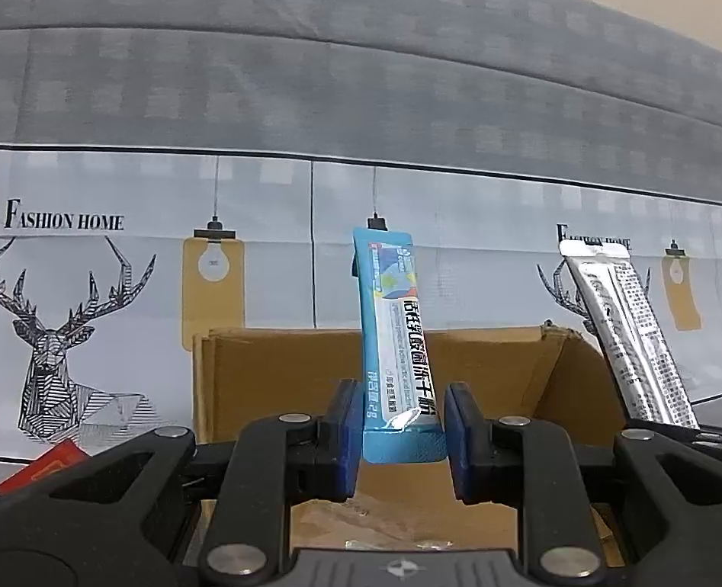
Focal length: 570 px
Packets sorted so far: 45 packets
Do you think the spot at pixel (456, 74) or the spot at pixel (123, 88) is closer to the camera?
the spot at pixel (123, 88)

What depth would a depth sensor at the camera report for the spot at pixel (633, 213)?
70.4 centimeters

Which is nearer in depth, the spot at pixel (181, 408) or the point located at (345, 52)?
the spot at pixel (181, 408)

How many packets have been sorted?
45 packets

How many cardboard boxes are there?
There is one cardboard box.

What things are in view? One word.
Packaging

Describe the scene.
A black gripper holds a narrow blue packet upright in front of an open cardboard box. A silver packet with printed text is at the right, and something red is at the lower left. Behind them is a grey and white fabric printed with deer and hanging light bulbs.

